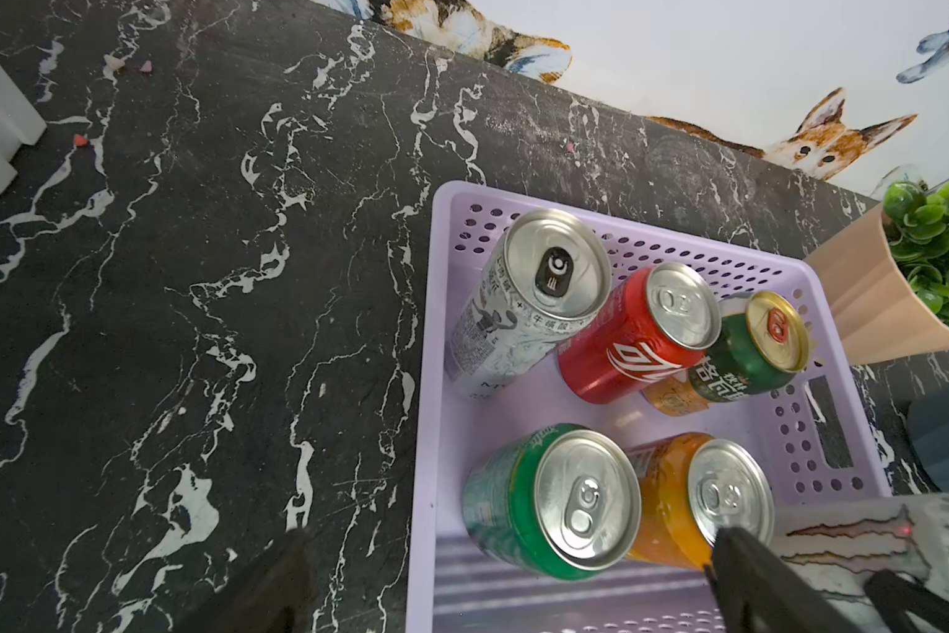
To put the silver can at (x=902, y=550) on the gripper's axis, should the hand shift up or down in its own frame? It's down.
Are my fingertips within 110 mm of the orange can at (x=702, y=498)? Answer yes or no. no
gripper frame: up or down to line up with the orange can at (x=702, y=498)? The gripper should go down.
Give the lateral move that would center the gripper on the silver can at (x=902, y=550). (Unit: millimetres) 195 mm right, approximately.
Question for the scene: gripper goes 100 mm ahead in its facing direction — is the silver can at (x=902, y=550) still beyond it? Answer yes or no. no
